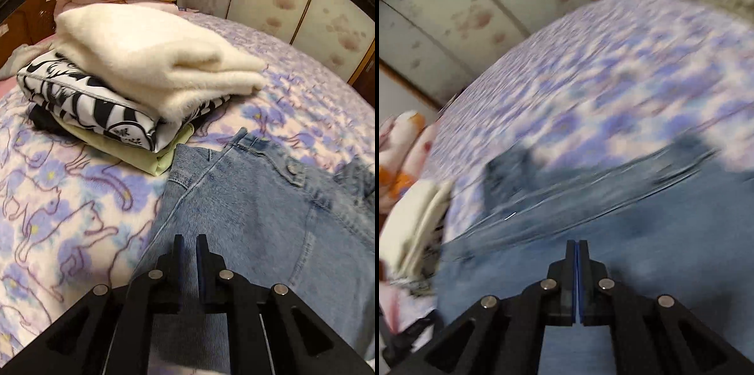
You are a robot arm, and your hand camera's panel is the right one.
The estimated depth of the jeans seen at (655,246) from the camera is 15.9 centimetres.
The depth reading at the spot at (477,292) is 25.0 centimetres.
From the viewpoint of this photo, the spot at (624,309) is 5.9 centimetres away.
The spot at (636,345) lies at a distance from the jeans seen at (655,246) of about 13.3 centimetres.
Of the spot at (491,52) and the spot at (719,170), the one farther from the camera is the spot at (491,52).
